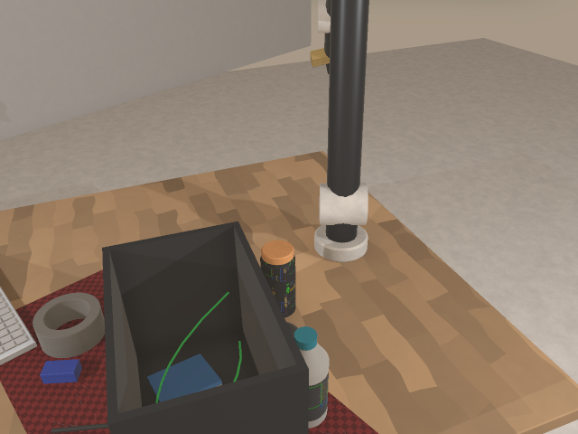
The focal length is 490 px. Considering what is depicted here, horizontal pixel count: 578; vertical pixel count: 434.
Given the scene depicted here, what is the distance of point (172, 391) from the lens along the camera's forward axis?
68.1 cm

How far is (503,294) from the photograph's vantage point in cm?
215.1

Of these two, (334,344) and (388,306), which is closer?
(334,344)

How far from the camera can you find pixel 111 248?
69.2 cm

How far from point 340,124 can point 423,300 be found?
14.10 inches

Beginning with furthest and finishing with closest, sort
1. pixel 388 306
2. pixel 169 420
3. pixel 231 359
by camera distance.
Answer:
pixel 388 306 → pixel 231 359 → pixel 169 420

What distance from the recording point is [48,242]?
1.09 metres

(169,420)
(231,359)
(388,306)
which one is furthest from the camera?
(388,306)

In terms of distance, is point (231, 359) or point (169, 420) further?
point (231, 359)

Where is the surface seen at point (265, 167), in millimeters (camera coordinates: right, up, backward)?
(-68, 139, -1392)

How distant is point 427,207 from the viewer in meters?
2.77

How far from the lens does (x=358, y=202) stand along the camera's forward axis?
0.96 meters

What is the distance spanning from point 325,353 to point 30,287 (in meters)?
0.64

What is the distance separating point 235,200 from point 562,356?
1.42m

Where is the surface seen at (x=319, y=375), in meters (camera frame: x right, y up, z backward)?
(0.039, -0.207, -0.643)

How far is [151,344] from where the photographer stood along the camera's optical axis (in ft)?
2.63

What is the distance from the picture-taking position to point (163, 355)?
0.81m

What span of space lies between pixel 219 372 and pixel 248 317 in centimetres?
10.1

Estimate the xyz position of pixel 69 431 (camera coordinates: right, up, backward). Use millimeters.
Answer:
(-311, -304, -689)

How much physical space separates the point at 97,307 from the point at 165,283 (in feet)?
0.57

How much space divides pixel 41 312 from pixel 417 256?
2.374 ft

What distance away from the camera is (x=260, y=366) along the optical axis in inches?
29.24
